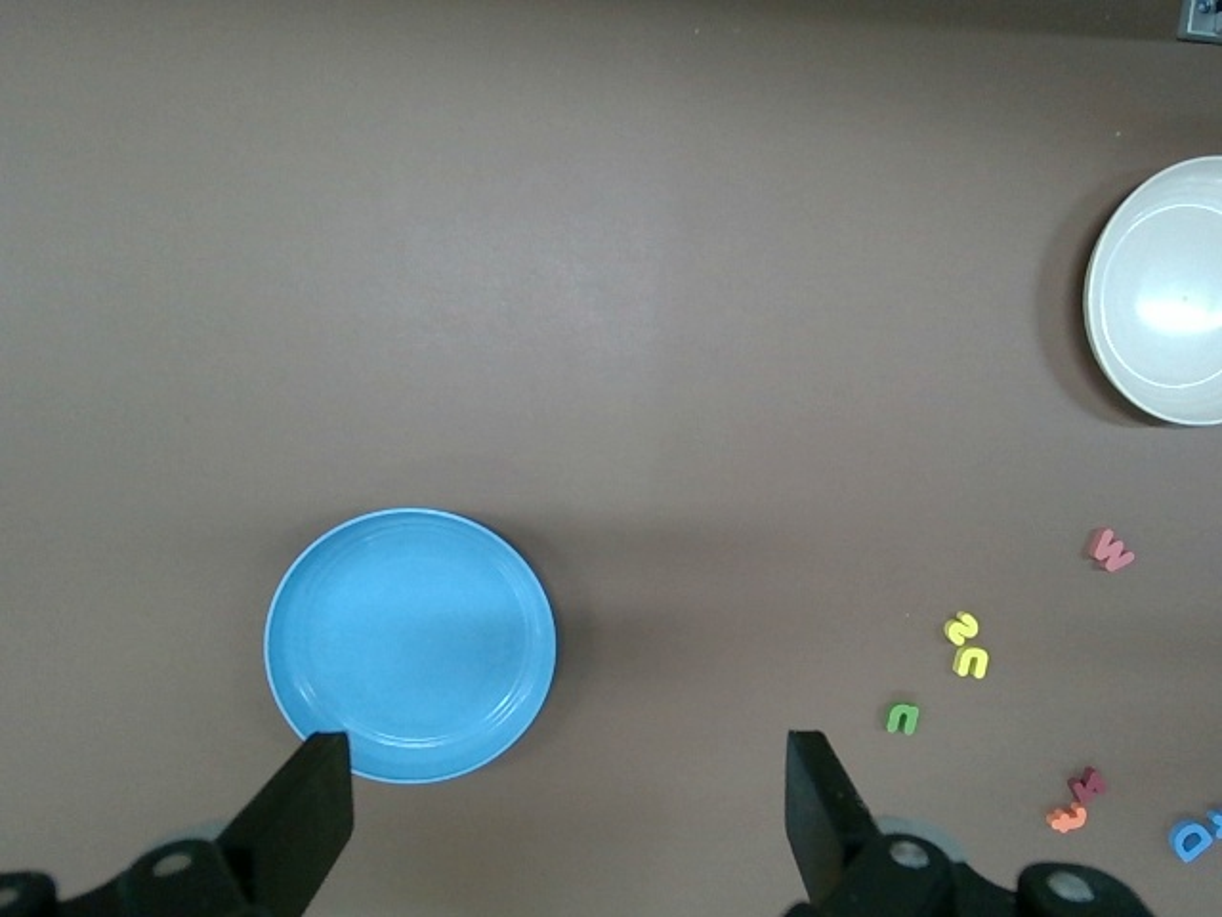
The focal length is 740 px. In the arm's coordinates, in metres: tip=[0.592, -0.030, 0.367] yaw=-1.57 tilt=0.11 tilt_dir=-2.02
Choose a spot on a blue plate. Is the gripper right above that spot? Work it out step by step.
Blue plate: pixel (411, 644)
Spot straight below the gripper: (553, 485)
Offset right in the picture ≈ -0.106 m
Offset up in the picture ≈ -0.112 m
Picture right, in the arm's axes = (cos(yaw), sin(yaw)) = (cos(-1.57), sin(-1.57)) = (0.001, -1.000)
Picture up, in the arm's axes = (-sin(yaw), cos(yaw)) = (1.000, 0.001)
Move = offset right × picture right + offset up × picture up = -0.106 × (0.001, -1.000) + (-0.112) × (1.000, 0.001) = (-0.112, 0.106) m
Goal = tip + move = (0.592, -0.030) + (-0.112, 0.106) = (0.480, 0.076) m
Length of the move = √((-0.112)² + 0.106²) = 0.154 m
Lined up (within 0.02 m)? 0.154 ≥ 0.02, so no
